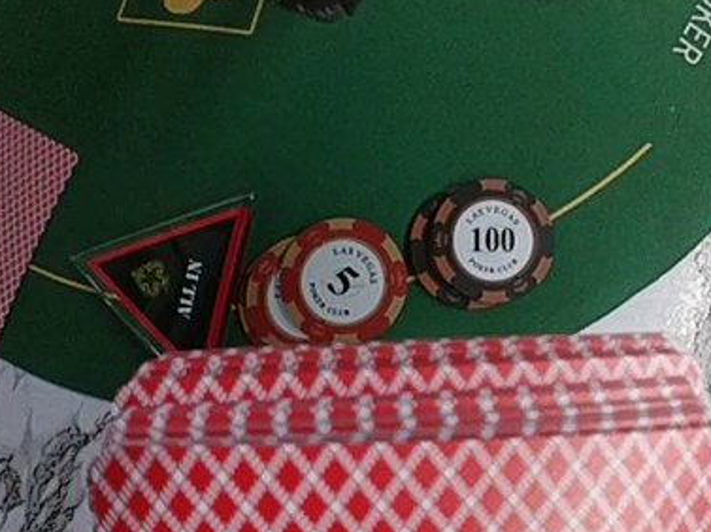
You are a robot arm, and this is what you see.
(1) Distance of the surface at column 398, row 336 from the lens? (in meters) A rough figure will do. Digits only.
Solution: 0.21
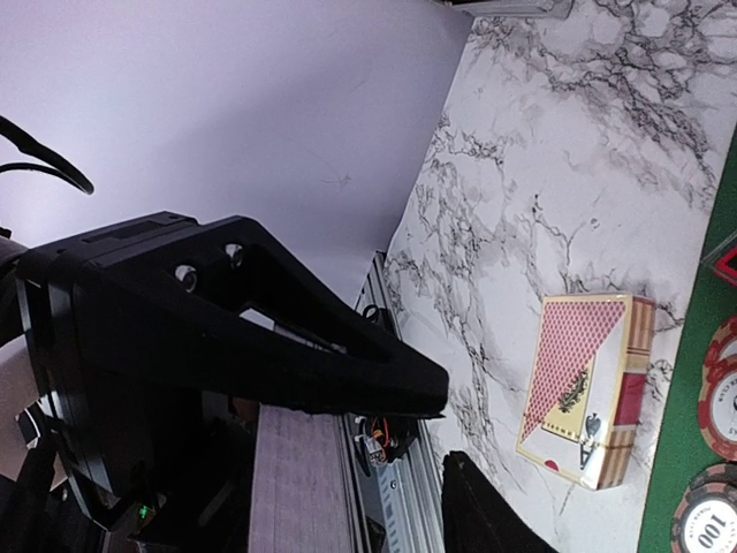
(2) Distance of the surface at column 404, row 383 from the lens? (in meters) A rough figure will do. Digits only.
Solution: 0.08
